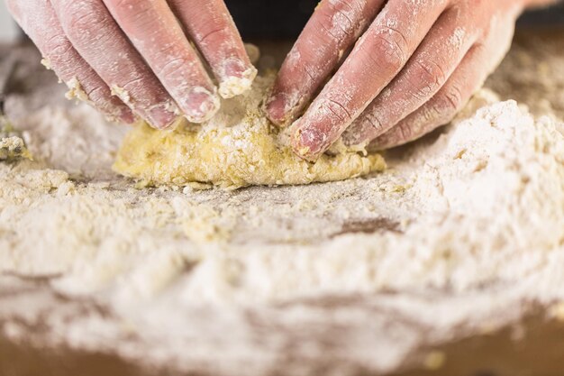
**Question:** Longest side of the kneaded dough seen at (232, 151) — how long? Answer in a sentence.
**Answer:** The true length of the kneaded dough seen at (232, 151), not its pixel size, is 11.5 centimetres.

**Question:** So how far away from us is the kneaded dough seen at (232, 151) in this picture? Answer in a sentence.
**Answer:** The camera sees the kneaded dough seen at (232, 151) at a depth of 37.1 centimetres.

